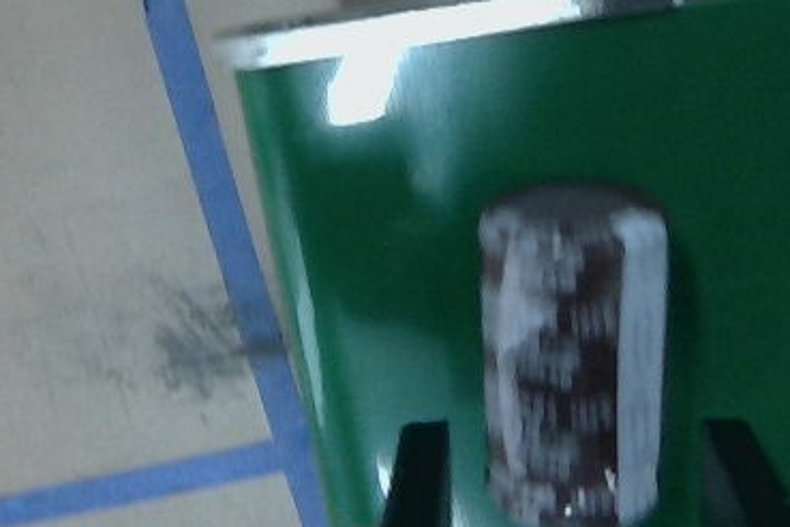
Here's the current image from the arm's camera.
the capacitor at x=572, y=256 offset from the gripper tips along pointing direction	13 mm
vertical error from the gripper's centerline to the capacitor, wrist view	up 34 mm
